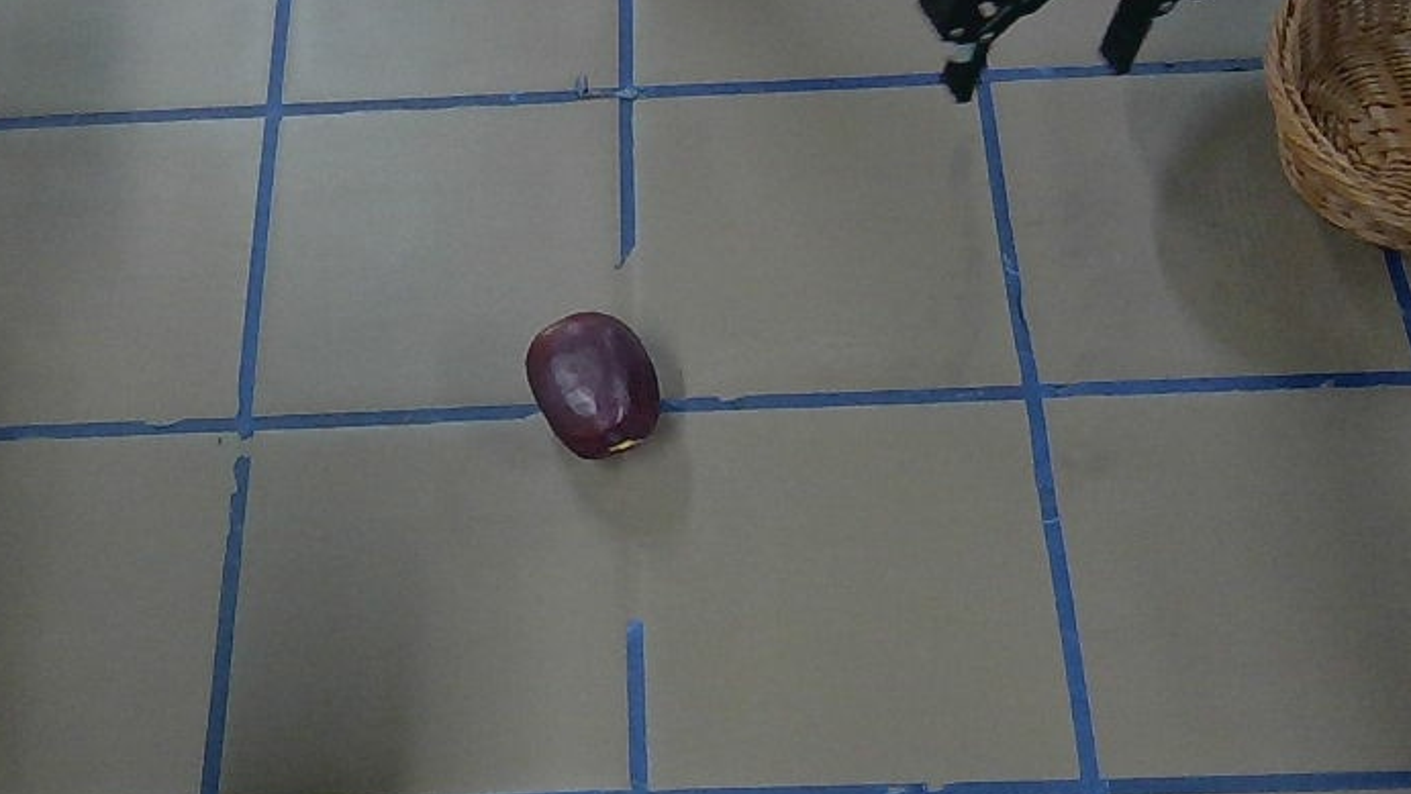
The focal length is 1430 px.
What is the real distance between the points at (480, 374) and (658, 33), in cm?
28.6
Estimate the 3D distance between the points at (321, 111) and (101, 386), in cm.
24.5
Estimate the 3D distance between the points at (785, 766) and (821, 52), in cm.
49.3
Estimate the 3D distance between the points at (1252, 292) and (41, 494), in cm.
76.5
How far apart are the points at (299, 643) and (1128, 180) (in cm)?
60.6
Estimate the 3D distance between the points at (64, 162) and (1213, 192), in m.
0.770
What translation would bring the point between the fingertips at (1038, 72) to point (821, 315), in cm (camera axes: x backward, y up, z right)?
-16.7, -11.2, -8.6
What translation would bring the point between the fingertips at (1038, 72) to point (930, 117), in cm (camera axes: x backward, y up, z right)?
-22.3, 2.6, -0.4
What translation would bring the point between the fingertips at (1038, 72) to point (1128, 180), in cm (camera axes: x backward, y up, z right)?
-20.3, -2.0, 12.1
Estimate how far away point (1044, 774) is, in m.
0.778
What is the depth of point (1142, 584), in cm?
82.6
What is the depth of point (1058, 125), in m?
0.951
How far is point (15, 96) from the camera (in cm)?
100.9
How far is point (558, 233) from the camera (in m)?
0.943
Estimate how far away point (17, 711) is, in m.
0.828
